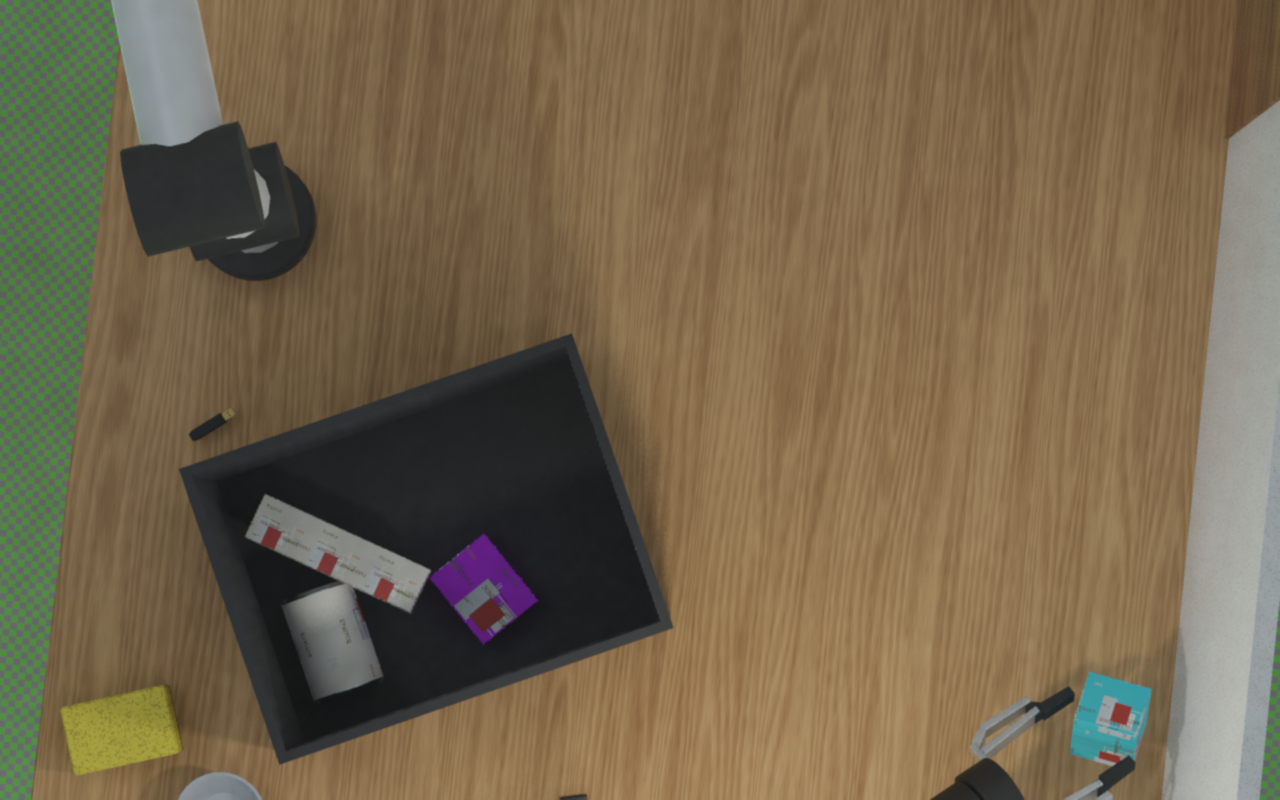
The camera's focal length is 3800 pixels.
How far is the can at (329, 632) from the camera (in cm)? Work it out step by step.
Actual size ~ 10.9 cm
Edges: (314, 589), (350, 692)
Size in the image = sqrt((350 - 314)**2 + (692 - 589)**2) = 109 px
Distance from the camera = focal length * actual size / size in the image = 3800 * 10.9 / 109 = 380.0 cm
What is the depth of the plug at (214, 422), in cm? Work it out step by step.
Actual size ~ 5.1 cm
Edges: (191, 437), (233, 411)
Size in the image = sqrt((233 - 191)**2 + (437 - 411)**2) = 49 px
Distance from the camera = focal length * actual size / size in the image = 3800 * 5.1 / 49 = 395.5 cm
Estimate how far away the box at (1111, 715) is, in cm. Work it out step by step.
Actual size ~ 8.7 cm
Edges: (1098, 761), (1121, 681)
Size in the image = sqrt((1121 - 1098)**2 + (761 - 681)**2) = 83 px
Distance from the camera = focal length * actual size / size in the image = 3800 * 8.7 / 83 = 398.3 cm
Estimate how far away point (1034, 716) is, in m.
3.76
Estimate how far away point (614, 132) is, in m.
3.89
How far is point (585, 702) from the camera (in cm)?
386.1
